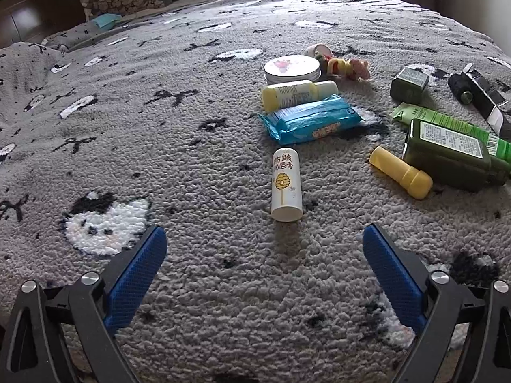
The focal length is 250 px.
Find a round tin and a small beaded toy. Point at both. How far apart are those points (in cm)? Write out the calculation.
Round tin: pixel (291, 67), depth ≈ 28.3 cm
Small beaded toy: pixel (342, 66), depth ≈ 29.5 cm
Difference in the image plane ≈ 6.8 cm
Depth difference = 29.5 - 28.3 = 1.2 cm
Straight-line distance = √(difference in the image plane² + depth difference²) = √(6.8² + 1.2²) = 6.9 cm
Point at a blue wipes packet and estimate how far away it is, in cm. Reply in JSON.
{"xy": [310, 121], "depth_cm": 21.4}
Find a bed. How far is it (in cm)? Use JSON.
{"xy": [103, 106], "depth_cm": 33.6}
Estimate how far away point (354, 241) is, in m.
0.144
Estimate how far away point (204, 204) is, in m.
0.177
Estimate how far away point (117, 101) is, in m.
0.341
